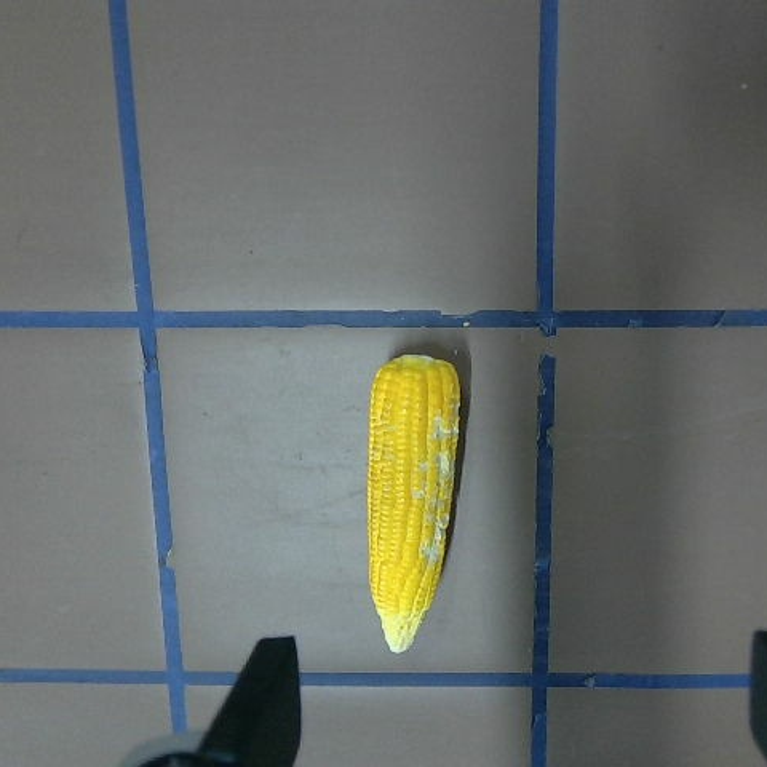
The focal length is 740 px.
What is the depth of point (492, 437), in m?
0.454
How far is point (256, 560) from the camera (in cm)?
47.1
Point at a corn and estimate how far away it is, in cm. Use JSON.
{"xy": [416, 390], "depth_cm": 40.6}
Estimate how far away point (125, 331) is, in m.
0.441
